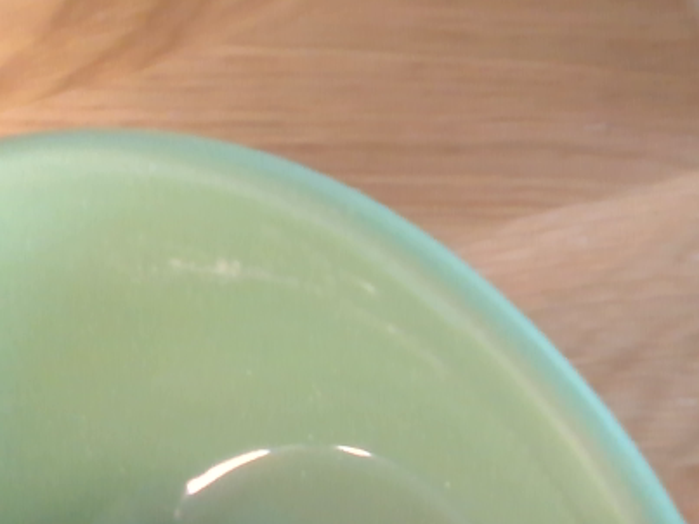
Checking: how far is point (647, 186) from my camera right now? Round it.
19cm.
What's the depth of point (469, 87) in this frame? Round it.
20cm.
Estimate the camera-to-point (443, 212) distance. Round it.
20cm.
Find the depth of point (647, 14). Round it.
19cm.
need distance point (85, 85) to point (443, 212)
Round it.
8cm.
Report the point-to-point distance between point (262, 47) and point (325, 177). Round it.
3cm.
